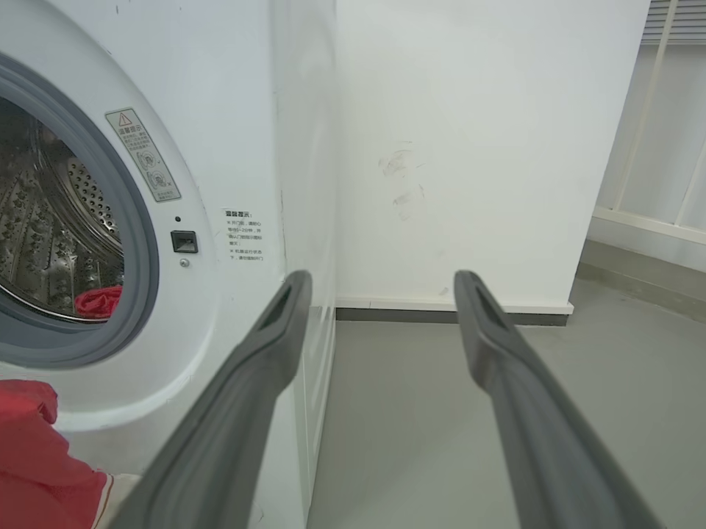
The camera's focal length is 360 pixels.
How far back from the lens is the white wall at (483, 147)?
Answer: Approx. 87.5 cm
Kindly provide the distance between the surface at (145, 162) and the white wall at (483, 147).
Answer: Approx. 77.2 cm
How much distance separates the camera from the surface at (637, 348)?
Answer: Approx. 97.1 cm
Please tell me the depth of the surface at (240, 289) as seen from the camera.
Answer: Approx. 35.4 cm
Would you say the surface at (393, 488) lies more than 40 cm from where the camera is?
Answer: Yes
